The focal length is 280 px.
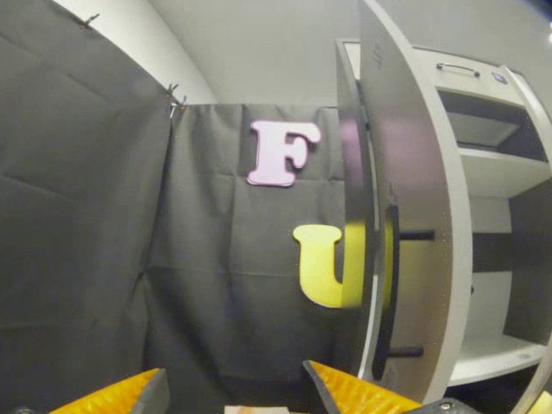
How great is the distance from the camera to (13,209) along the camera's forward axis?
434mm

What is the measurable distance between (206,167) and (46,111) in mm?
702

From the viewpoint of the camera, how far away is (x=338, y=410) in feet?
0.275

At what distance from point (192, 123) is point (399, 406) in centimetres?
133.5

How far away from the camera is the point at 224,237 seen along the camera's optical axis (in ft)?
3.379

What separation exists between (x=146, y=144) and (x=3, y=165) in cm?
62.4

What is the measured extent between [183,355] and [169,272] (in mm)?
378

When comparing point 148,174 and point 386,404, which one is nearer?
point 386,404

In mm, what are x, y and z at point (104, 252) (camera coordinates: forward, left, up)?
(729, 528, -155)

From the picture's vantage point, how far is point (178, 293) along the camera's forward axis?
3.051 feet

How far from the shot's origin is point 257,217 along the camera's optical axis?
1077 mm

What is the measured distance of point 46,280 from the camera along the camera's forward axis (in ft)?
1.651

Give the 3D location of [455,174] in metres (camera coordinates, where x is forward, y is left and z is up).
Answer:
(0.176, -0.136, 0.030)

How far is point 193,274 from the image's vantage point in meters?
0.960

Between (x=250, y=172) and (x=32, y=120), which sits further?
(x=250, y=172)

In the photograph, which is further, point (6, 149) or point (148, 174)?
point (148, 174)

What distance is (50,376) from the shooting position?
0.419m

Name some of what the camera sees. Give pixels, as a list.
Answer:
- shelf (490, 356)
- cabinet (503, 261)
